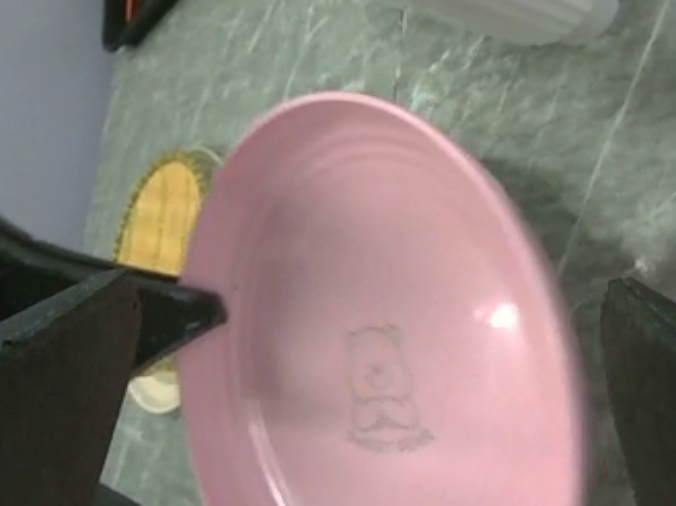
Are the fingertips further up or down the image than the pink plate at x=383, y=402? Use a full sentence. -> In the image, the fingertips appear further up.
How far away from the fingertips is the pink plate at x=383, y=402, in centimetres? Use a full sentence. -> The Euclidean distance from the gripper fingertips to the pink plate at x=383, y=402 is 13.9 cm.
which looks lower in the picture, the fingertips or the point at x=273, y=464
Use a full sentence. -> The point at x=273, y=464 is lower in the picture.
